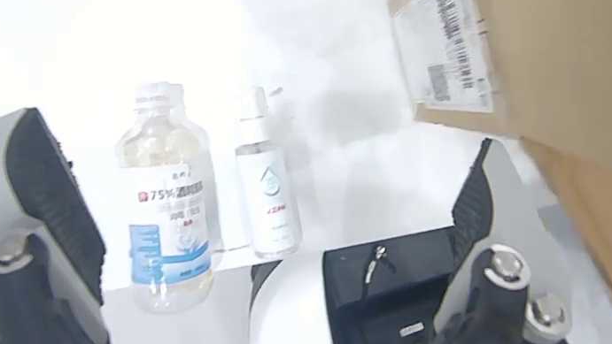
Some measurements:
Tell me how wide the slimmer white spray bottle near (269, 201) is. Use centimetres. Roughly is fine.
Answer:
4 centimetres wide.
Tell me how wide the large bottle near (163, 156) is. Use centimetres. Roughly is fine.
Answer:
6 centimetres wide.
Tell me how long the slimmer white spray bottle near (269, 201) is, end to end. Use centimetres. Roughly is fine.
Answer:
I make the slimmer white spray bottle near (269, 201) about 13 centimetres.
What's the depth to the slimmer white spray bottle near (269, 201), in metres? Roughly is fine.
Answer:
0.34 metres, roughly.
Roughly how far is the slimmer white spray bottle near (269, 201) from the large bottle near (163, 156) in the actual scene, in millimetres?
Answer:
Around 91 millimetres.
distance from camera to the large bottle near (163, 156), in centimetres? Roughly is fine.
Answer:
32 centimetres, roughly.
